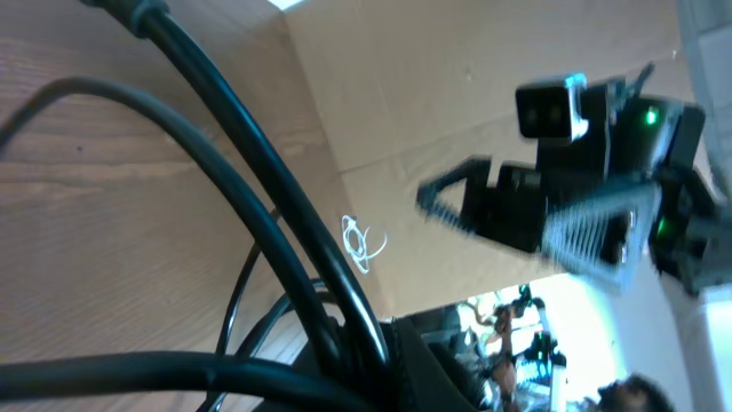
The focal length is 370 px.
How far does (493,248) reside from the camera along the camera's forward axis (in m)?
0.92

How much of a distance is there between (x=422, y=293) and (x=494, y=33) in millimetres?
644

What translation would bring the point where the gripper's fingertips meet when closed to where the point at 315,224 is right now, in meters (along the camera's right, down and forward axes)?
(-0.010, -0.030, -0.017)

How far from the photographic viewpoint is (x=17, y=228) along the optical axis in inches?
9.92

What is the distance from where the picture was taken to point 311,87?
0.92 m

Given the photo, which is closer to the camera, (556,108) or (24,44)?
(556,108)

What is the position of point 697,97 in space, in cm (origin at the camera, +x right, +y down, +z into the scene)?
(234.4, -77.7, 262.5)

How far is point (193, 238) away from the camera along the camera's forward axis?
15.95 inches

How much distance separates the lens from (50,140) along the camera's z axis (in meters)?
0.29

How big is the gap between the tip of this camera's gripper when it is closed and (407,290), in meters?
0.91

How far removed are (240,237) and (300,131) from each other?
36.5cm

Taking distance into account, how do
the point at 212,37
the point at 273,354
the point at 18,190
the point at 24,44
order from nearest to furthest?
the point at 18,190
the point at 24,44
the point at 273,354
the point at 212,37

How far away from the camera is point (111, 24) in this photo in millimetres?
386

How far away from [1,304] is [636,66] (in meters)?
1.01

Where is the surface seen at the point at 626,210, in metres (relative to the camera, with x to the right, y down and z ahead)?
(0.152, 0.002, 0.217)

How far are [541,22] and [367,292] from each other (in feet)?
2.30

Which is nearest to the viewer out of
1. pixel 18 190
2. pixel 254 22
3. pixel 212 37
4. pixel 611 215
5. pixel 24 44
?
pixel 611 215

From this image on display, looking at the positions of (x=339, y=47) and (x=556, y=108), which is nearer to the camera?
(x=556, y=108)

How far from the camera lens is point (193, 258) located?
39.7cm

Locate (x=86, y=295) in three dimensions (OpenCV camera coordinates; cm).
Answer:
(-21.6, 6.8, 28.1)

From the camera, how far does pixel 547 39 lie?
78.7 centimetres

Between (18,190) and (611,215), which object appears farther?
(18,190)

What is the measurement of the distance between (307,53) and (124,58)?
0.57 m

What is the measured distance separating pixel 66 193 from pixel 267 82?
1.550 feet

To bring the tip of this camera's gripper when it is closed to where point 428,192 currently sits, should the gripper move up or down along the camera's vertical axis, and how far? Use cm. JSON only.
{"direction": "up", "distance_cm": 4.5}

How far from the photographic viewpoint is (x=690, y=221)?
0.935 ft

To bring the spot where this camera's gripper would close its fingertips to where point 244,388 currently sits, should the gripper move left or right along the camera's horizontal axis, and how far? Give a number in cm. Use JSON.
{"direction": "left", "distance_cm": 2.0}
